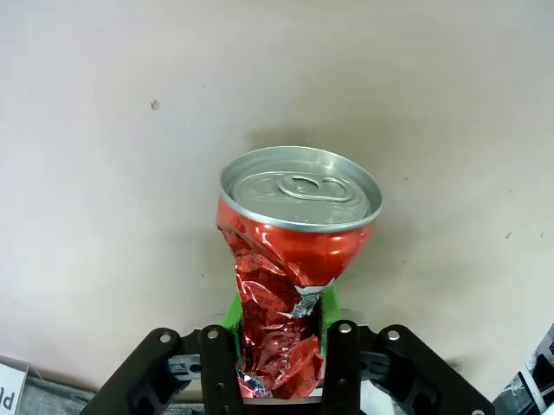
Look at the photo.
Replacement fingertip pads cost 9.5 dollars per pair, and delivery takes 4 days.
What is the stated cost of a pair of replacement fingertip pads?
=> A pair of replacement fingertip pads costs 9.5 dollars.
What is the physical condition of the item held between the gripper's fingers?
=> Crushed and crumpled
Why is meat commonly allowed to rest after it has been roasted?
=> Resting allows the juices to redistribute, so that the meat remains moist when it is carved.
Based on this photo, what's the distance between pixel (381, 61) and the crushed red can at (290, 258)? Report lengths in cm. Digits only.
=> 8.1
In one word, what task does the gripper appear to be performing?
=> Grasping
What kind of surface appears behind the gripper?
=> A plain, off-white surface
